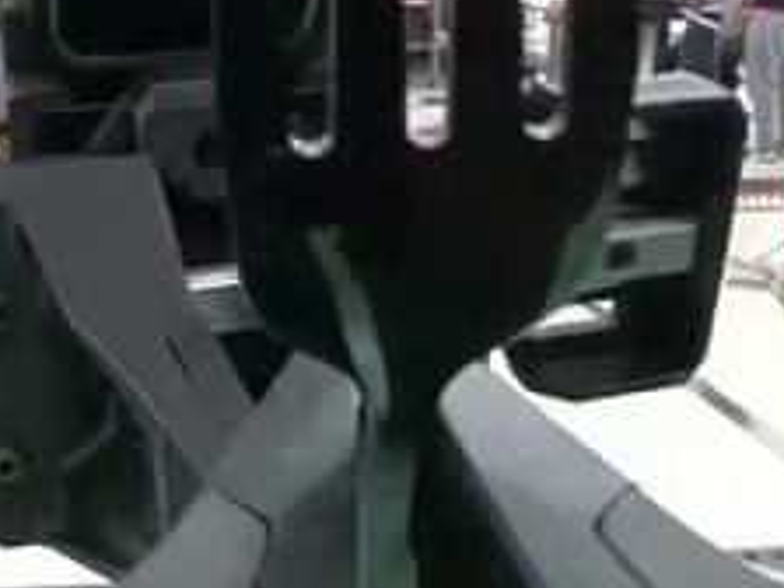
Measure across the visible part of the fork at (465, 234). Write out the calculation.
Real span ≈ 2.7 cm
Edges: (237, 239), (604, 231)
Span in the image = sqrt((604 - 237)^2 + (239 - 231)^2) = 367 px
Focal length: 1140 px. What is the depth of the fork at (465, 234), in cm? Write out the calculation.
Distance = focal length * real span / span in the image = 1140 * 2.7 / 367 = 8.4 cm
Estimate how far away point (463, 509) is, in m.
0.077
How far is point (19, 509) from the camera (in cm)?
16.5
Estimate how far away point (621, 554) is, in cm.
6.7
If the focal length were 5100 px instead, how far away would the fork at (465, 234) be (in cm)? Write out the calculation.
Distance = focal length * real span / span in the image = 5100 * 2.7 / 367 = 37.5 cm
